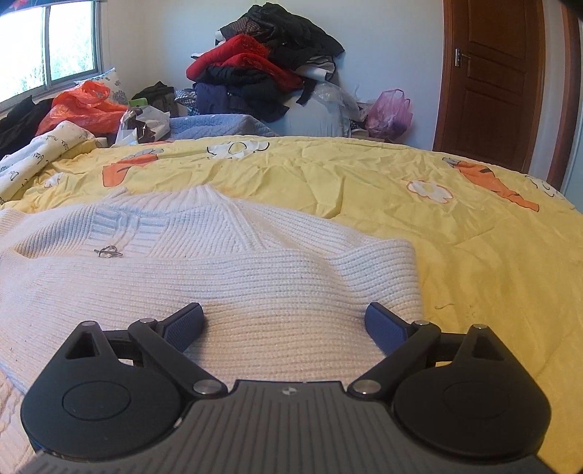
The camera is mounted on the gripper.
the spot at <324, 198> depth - 260 mm
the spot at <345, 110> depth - 1460 mm
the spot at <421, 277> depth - 171 mm
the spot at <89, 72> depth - 1458 mm
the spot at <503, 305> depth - 143 mm
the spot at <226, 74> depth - 1174 mm
